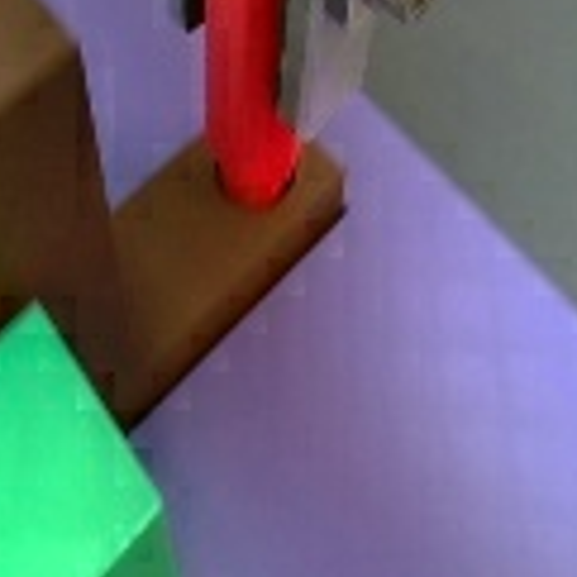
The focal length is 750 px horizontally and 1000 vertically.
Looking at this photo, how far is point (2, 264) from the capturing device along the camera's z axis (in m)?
0.10

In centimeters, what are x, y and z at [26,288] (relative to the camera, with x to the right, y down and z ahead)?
(-3.9, 0.0, 10.9)

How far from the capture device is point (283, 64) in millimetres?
135

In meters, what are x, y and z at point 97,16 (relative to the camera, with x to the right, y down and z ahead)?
(-0.055, -0.058, 0.206)

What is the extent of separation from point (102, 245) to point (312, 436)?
2.39 inches

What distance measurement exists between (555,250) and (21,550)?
0.651 feet

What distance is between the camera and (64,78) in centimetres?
9.3

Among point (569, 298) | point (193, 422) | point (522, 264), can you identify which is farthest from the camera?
point (569, 298)

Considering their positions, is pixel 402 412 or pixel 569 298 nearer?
pixel 402 412

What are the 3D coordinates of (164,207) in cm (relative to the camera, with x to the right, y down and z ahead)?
(-2.8, -1.4, 16.8)

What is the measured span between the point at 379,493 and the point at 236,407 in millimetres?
32

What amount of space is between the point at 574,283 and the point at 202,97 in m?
0.13

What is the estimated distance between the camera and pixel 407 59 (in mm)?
280

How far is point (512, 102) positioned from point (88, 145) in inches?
8.08

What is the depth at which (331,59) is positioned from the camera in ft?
0.45

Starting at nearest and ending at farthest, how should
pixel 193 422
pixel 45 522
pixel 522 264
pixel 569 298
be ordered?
pixel 45 522 < pixel 193 422 < pixel 522 264 < pixel 569 298

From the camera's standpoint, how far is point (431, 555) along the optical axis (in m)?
0.15

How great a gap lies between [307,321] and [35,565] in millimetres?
88

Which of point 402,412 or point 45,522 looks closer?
point 45,522

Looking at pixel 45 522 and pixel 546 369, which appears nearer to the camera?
pixel 45 522

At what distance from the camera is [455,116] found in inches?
10.60

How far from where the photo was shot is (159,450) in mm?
156

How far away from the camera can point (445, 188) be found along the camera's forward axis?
7.37 inches
